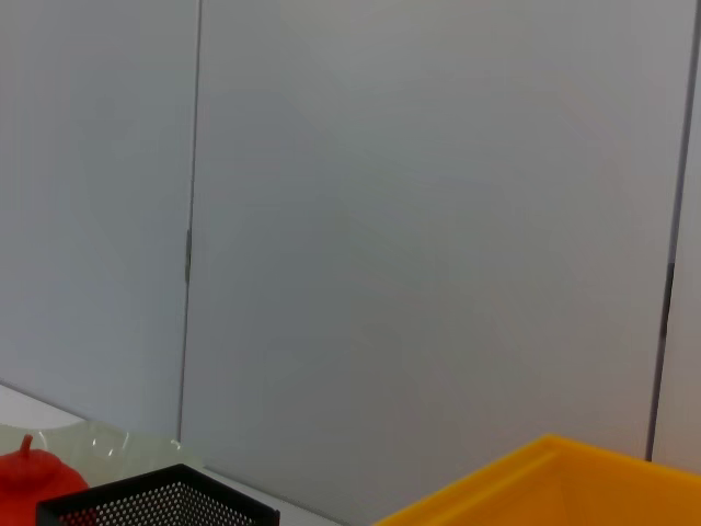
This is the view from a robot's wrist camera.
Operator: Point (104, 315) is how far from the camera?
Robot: Estimated at 26.7 inches.
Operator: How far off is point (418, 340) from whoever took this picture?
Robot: I'd say 18.3 inches.
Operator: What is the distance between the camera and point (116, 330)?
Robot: About 26.3 inches.
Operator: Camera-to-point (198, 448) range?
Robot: Depth: 23.7 inches.
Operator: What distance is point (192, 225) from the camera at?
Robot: 23.5 inches, roughly.
